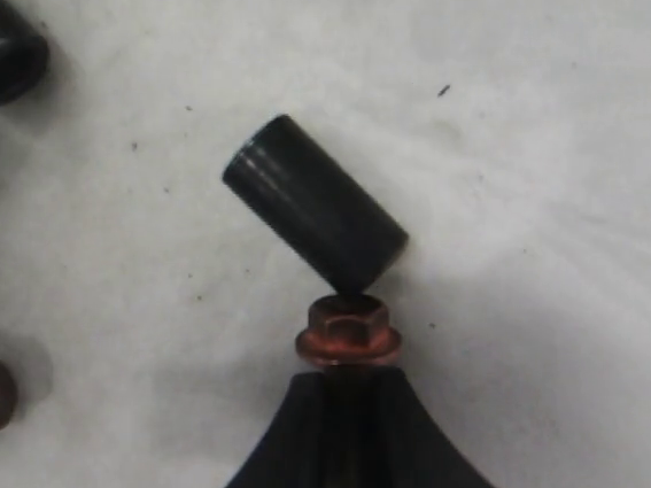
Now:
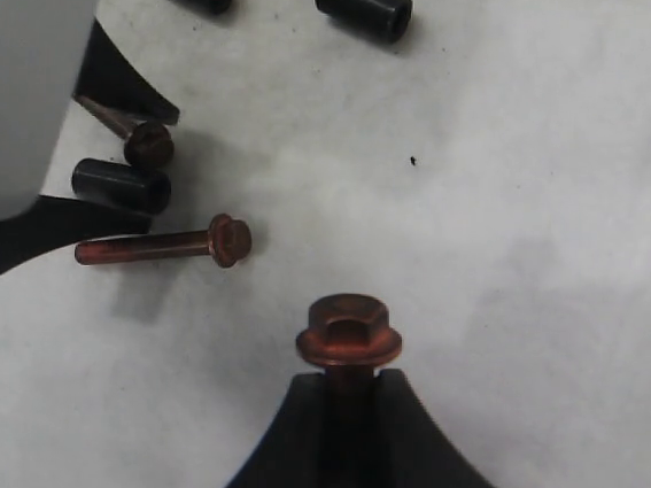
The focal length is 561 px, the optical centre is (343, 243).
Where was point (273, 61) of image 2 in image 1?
[117, 221]
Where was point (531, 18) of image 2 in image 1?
[577, 287]
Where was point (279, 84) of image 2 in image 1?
[123, 268]
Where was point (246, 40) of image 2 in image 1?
[67, 162]
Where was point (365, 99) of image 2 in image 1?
[273, 341]
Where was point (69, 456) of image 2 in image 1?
out of view
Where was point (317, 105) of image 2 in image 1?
[187, 327]
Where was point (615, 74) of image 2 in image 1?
out of view
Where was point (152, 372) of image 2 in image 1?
out of view
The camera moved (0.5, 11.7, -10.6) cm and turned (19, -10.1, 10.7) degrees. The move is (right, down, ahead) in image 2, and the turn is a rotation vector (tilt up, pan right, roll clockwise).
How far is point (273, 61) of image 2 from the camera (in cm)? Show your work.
Match in image 1: (117, 221)
Lens distortion: small
Without the rotation = (117, 221) rotated by (-19, 10.1, -10.7) degrees = (234, 442)
Shift in y = 442 - 61 = 381 px
Pixels from centre = 442 - 243 = 199 px
Depth = (focal length · move down - pixels from centre · move ahead) / shift = (561 · 11.7 - 199 · (-10.6)) / 381 = (6563.7 - (-2109.4)) / 381 = 8673.1 / 381 = 22.8 cm
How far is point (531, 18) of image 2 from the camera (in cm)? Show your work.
Match in image 1: (577, 287)
Lens distortion: small
Without the rotation = (577, 287) rotated by (-19, 10.1, -10.7) degrees = (753, 436)
Shift in y = 436 - 18 = 418 px
Pixels from centre = 436 - 243 = 193 px
Depth = (focal length · move down - pixels from centre · move ahead) / shift = (561 · 11.7 - 193 · (-10.6)) / 418 = (6563.7 - (-2045.8)) / 418 = 8609.5 / 418 = 20.6 cm
